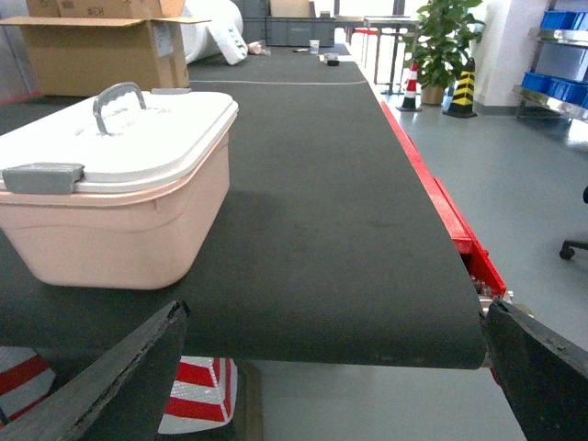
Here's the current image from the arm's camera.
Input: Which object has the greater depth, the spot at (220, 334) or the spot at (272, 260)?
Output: the spot at (272, 260)
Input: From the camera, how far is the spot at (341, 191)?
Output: approximately 671mm
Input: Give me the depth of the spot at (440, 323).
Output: approximately 409mm
